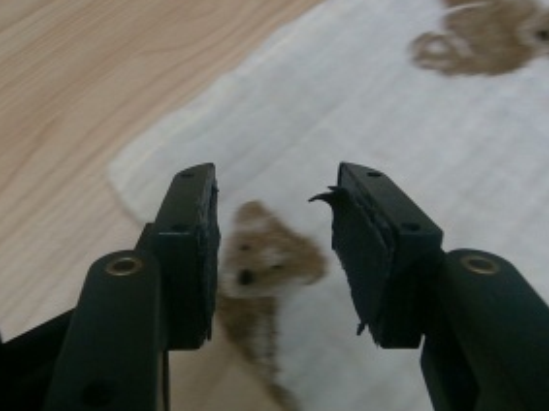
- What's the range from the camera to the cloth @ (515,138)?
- 16 centimetres.
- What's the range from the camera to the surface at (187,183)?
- 10 centimetres.
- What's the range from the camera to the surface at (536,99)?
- 17 centimetres.
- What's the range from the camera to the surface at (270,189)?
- 15 centimetres.
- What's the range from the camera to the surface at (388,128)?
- 16 centimetres.
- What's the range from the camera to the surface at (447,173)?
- 15 centimetres.
